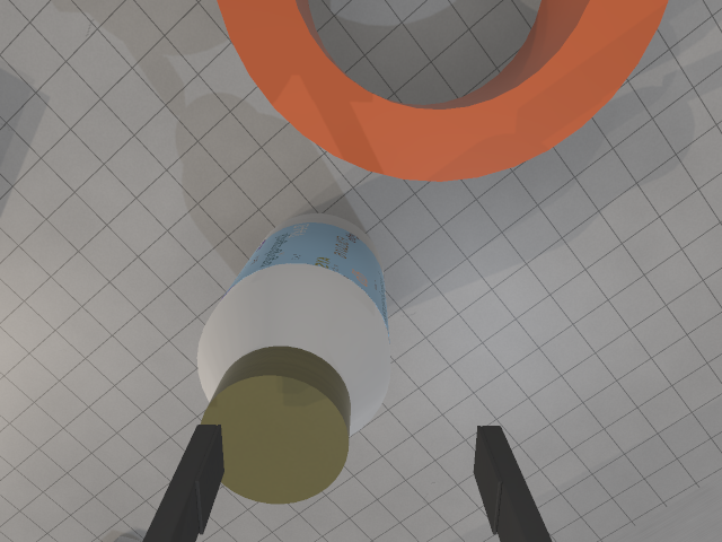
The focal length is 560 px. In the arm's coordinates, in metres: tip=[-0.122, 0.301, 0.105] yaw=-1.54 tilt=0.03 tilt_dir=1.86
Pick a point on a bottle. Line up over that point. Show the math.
Bottle: at (297, 358)
Where the gripper would land: (353, 370)
Gap right in the image ≈ -0.012 m
Gap up in the image ≈ 0.007 m
Image right, in the arm's axes = (cos(yaw), sin(yaw)) = (cos(-1.54), sin(-1.54)) = (0.031, -1.000)
Image up, in the arm's axes = (-sin(yaw), cos(yaw)) = (1.000, 0.031)
Move = gap right × image right + gap up × image up = -0.012 × (0.031, -1.000) + 0.007 × (1.000, 0.031) = (0.007, 0.012) m
Target = tip + move = (-0.122, 0.301) + (0.007, 0.012) = (-0.115, 0.313) m
Length of the move = √(0.007² + 0.012²) = 0.014 m
Lined up before the move (within 0.02 m)? 0.014 < 0.02, so yes
